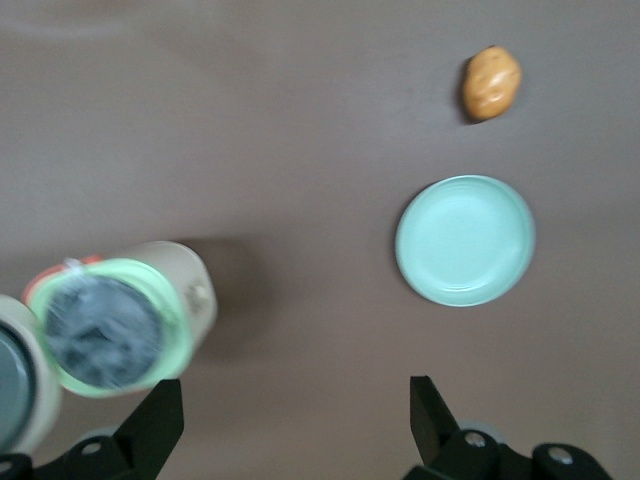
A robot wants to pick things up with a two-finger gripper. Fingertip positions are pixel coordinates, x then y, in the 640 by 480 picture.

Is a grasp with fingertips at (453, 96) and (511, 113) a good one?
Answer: Yes

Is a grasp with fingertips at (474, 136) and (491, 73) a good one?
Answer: No

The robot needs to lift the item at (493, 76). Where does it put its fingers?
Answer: [[457, 73], [519, 90]]

